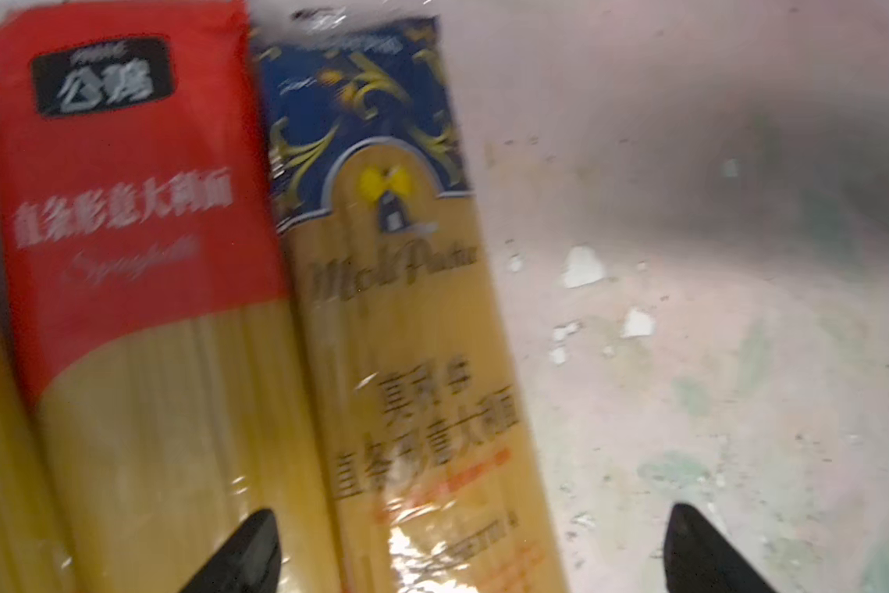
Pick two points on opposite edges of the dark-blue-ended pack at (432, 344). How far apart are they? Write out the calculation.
Actual size: about 6.7 cm
Opposite edges: (310, 369), (504, 330)
Size in pixels = sqrt((504 - 310)^2 + (369 - 330)^2) = 198 px
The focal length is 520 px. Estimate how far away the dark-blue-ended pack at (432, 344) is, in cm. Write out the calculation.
Depth = focal length * actual size / size in pixels = 520 * 6.7 / 198 = 17.6 cm
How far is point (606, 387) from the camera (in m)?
0.23
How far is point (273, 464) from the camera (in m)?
0.16
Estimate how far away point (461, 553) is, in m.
0.17
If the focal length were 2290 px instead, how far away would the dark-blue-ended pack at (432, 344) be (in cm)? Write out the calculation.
Depth = focal length * actual size / size in pixels = 2290 * 6.7 / 198 = 77.5 cm
